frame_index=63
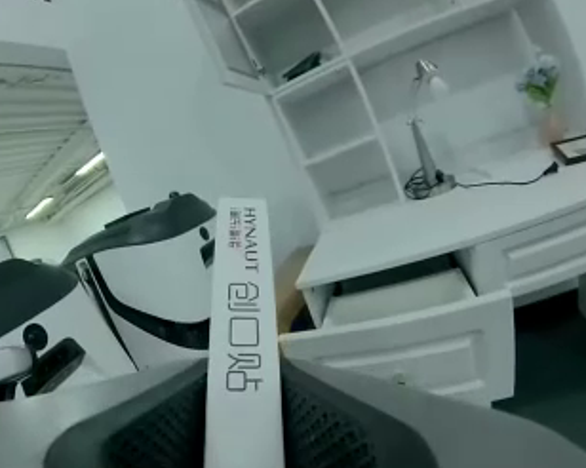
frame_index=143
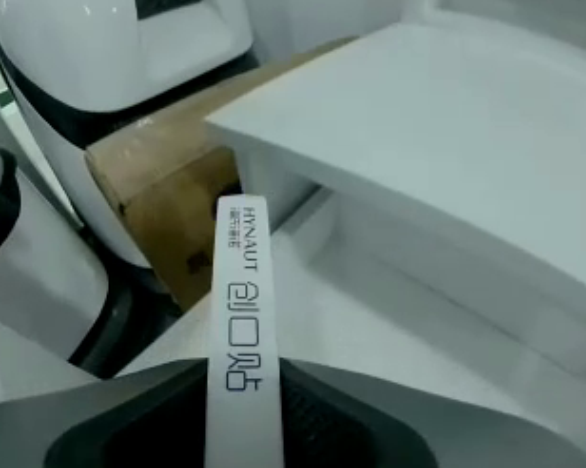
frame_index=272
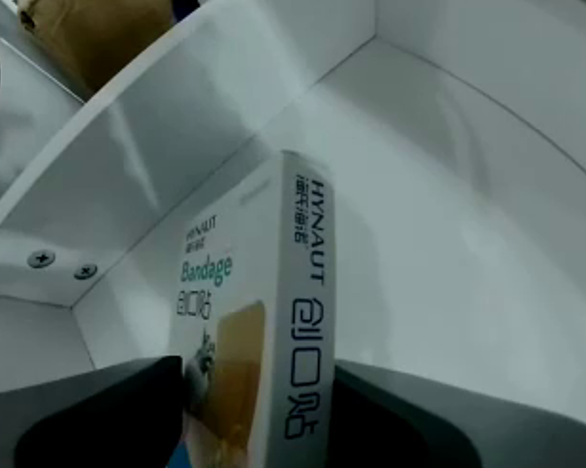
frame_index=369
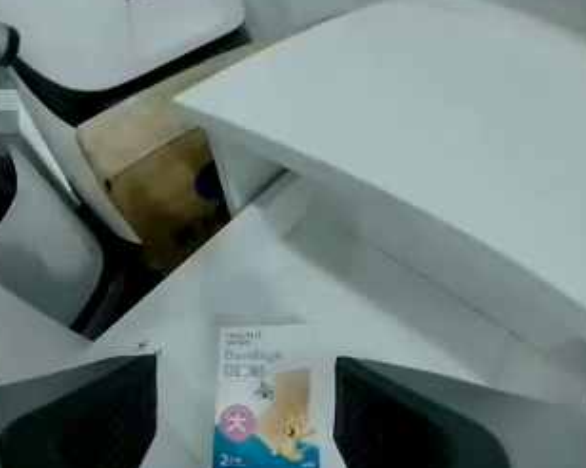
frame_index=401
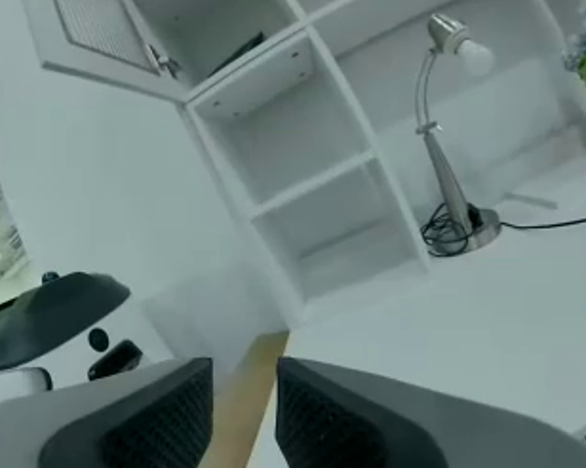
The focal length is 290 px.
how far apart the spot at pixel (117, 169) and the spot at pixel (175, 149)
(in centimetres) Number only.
24.3
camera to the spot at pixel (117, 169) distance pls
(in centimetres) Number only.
81.8
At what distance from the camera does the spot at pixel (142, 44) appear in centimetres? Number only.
42.6
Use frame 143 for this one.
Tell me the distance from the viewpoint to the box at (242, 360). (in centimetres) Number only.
8.7
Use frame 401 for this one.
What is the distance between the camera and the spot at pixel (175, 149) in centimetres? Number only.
77.4
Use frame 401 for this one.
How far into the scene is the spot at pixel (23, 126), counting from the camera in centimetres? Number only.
84.5
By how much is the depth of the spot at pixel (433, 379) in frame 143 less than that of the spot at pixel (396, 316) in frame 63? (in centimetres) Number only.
19.0
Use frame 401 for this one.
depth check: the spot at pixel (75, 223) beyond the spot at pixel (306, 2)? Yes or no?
yes
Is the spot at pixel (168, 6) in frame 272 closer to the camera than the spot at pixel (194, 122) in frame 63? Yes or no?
yes
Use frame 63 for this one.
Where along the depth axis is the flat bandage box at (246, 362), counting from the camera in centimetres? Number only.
9.0
